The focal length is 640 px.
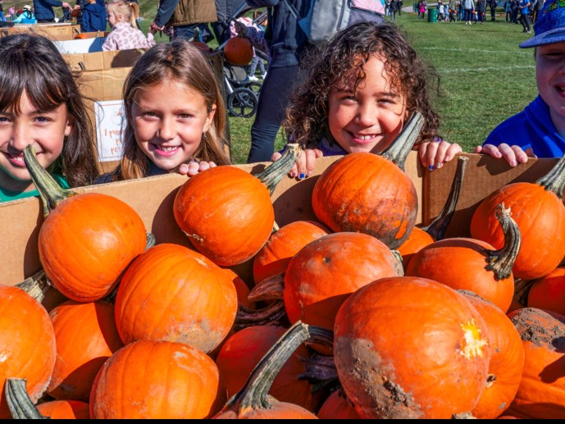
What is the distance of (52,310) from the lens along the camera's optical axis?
2.06 metres

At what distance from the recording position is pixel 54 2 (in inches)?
725

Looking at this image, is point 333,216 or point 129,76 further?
point 129,76

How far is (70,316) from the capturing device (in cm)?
197

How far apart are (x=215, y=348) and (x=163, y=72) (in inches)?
70.7

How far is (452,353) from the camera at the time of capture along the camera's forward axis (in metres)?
1.40

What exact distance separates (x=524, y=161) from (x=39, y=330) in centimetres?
180

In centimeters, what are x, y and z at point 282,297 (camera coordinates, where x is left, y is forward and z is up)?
(0, 196, -26)

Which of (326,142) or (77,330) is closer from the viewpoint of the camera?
(77,330)

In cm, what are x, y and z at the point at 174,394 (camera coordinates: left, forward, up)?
(26, 156, -44)

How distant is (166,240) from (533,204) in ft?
4.19

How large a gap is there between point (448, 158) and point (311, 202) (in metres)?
0.59

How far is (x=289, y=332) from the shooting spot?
1478mm

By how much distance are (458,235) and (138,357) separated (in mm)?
1454

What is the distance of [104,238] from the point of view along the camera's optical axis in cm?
197

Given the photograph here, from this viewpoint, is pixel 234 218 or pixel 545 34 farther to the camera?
pixel 545 34

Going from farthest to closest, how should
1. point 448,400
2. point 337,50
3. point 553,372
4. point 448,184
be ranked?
point 337,50
point 448,184
point 553,372
point 448,400

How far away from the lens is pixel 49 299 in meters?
2.11

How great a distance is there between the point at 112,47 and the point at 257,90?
4268 millimetres

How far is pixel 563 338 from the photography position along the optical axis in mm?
1779

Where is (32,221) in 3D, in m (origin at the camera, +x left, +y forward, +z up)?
(0.79, 2.07, -0.03)

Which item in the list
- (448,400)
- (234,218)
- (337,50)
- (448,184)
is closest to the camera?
(448,400)

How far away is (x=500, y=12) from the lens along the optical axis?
5734 centimetres
